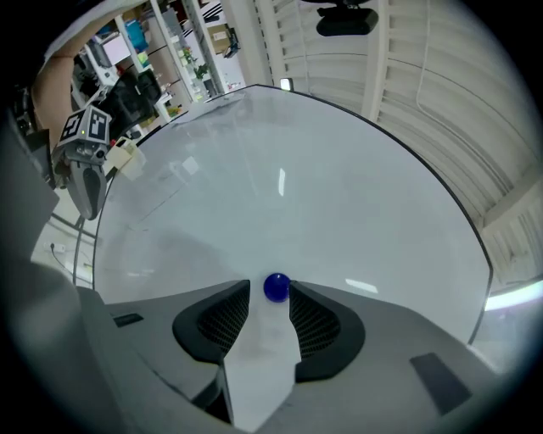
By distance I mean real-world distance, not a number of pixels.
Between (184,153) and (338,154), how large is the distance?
352mm

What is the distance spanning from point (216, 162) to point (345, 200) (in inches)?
9.31

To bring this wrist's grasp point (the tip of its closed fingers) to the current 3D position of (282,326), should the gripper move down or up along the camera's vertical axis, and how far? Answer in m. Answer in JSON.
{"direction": "down", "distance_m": 0.063}

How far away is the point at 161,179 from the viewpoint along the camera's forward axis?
0.796 feet

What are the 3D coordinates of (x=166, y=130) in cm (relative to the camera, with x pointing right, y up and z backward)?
(-48.2, 39.7, -42.0)

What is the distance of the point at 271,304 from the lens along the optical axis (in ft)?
0.39

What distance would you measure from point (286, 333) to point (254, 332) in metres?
0.04

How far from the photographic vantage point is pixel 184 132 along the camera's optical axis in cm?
34.1

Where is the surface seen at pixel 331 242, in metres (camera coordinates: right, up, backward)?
(0.070, -0.031, -0.139)

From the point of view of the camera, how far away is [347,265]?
4.91 inches

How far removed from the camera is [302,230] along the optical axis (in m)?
0.15

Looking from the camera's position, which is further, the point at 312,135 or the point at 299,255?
the point at 312,135

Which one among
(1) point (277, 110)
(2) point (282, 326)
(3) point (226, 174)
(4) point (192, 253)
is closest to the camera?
(2) point (282, 326)

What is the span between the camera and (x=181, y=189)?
0.21 metres

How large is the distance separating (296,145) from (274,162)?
62 mm

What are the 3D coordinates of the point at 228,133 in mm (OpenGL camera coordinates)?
(-106, 206, -277)

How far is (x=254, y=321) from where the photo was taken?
11.3 cm

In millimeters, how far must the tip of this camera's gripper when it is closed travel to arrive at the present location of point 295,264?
44

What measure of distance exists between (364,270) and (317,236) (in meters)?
0.07

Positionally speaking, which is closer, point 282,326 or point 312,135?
point 282,326

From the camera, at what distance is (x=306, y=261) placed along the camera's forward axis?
0.13m

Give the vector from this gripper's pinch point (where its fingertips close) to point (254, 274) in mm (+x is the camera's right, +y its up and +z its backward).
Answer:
(-11, -13, -29)

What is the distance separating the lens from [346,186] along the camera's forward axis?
16.8 cm

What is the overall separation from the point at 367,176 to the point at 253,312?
0.25 meters

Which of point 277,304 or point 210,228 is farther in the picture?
point 210,228

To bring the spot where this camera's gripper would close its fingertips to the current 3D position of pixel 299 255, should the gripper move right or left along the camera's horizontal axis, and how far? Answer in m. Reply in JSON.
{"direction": "right", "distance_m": 0.039}

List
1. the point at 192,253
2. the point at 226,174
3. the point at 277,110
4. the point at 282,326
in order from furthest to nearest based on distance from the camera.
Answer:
the point at 277,110
the point at 226,174
the point at 192,253
the point at 282,326
